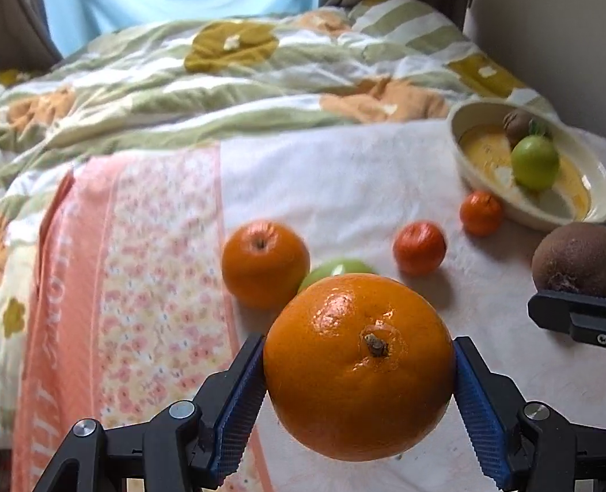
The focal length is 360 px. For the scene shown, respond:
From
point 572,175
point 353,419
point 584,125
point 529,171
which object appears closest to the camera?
point 353,419

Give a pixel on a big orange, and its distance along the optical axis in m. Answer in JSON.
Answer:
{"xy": [360, 366], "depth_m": 0.084}

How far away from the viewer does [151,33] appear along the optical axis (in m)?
0.892

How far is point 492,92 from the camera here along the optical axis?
2.455ft

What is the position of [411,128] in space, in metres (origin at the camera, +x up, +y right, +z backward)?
(0.131, 0.116, -0.362)

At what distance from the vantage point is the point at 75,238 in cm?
27.9

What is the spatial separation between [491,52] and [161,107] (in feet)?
3.903

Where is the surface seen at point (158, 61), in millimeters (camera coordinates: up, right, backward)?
(500, -417, -828)

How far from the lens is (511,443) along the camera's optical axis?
59 mm

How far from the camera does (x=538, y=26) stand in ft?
2.651

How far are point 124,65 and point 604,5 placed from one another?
1.382 meters

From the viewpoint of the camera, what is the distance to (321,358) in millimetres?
87

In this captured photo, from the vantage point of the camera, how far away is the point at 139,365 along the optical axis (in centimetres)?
21.4

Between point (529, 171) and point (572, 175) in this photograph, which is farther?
point (572, 175)

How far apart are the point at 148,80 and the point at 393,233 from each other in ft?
2.646

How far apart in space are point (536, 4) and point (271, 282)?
125.6 cm

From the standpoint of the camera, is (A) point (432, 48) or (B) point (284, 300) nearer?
(B) point (284, 300)

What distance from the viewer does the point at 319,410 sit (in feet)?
0.275
